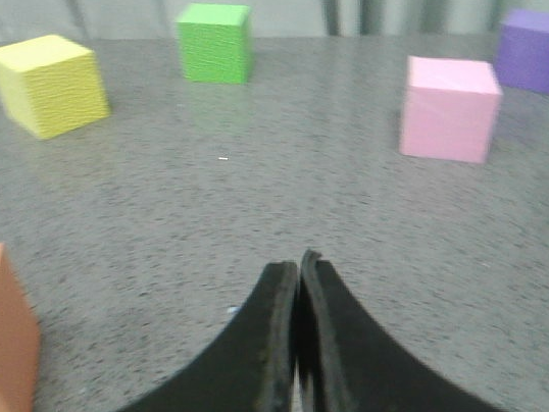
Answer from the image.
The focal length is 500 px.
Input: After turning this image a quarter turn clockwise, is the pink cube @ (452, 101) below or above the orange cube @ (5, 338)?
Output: Below.
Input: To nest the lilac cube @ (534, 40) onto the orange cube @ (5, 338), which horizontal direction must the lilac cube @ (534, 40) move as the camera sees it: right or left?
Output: Left.
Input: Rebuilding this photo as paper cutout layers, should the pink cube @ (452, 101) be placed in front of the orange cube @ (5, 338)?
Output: No.
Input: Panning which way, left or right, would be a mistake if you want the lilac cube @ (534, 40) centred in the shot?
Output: Left.
